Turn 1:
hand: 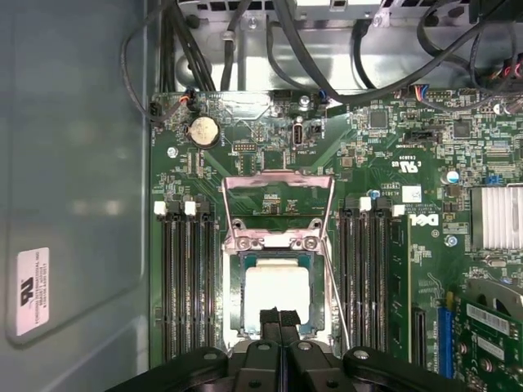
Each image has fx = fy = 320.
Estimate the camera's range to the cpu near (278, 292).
221 millimeters
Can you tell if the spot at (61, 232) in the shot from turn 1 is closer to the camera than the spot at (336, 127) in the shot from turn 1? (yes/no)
Yes
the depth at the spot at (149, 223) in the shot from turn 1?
233 millimeters
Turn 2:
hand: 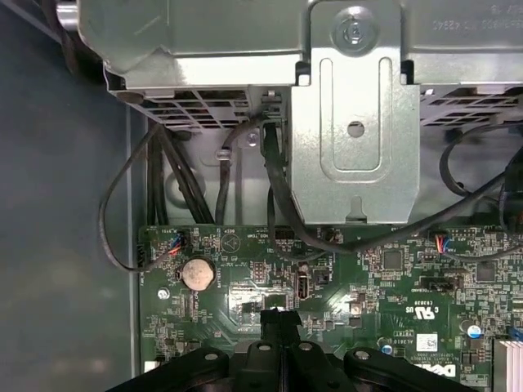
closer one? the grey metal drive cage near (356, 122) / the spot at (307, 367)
The spot at (307, 367)
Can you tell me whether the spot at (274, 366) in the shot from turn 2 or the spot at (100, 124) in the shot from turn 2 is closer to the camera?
The spot at (274, 366) in the shot from turn 2
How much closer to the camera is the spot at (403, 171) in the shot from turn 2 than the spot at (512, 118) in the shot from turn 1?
105 millimeters
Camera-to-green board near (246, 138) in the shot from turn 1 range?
233 millimeters
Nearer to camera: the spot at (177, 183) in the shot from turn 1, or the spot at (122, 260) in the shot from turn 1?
The spot at (122, 260) in the shot from turn 1
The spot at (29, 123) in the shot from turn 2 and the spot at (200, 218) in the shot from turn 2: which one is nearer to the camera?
The spot at (29, 123) in the shot from turn 2
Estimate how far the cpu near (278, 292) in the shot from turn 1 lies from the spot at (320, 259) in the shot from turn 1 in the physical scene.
37 millimeters
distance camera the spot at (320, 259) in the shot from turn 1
226 millimeters
